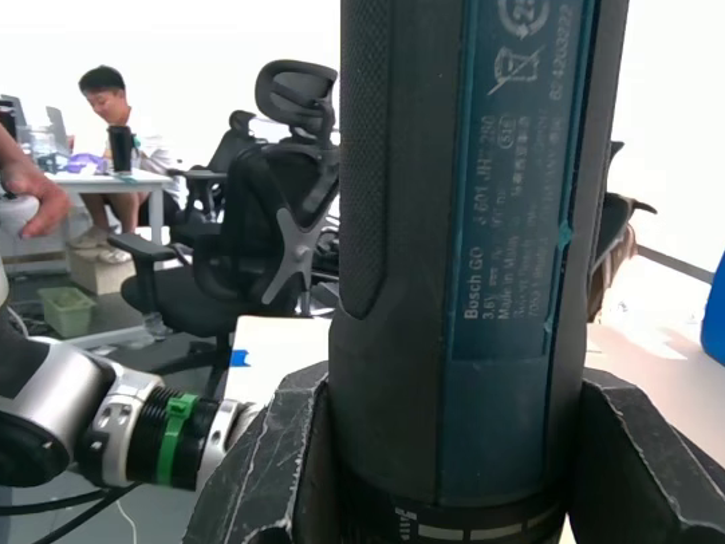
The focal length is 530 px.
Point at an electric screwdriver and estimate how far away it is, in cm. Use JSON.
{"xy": [479, 99], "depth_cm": 5.6}
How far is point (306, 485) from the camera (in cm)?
6.0
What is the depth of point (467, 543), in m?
0.07
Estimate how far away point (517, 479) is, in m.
0.07
